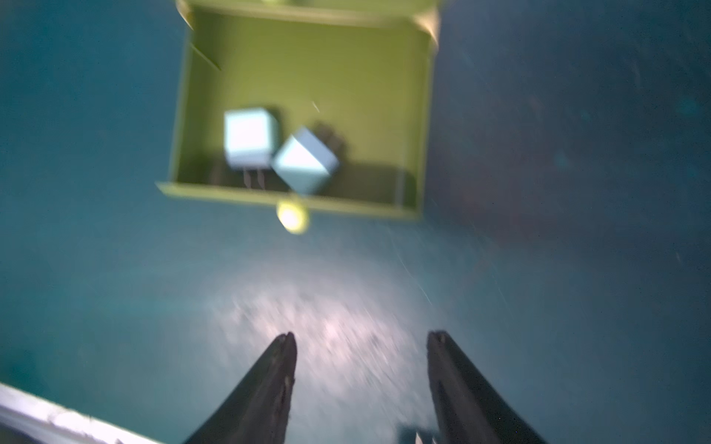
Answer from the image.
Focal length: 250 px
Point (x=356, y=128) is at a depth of 23.9 cm.
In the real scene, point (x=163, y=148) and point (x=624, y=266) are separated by 44.8 cm, point to point.
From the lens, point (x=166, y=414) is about 23.8 cm away.
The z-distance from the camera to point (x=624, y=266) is 21.8 cm.
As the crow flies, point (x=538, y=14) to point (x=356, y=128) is 20.2 cm.
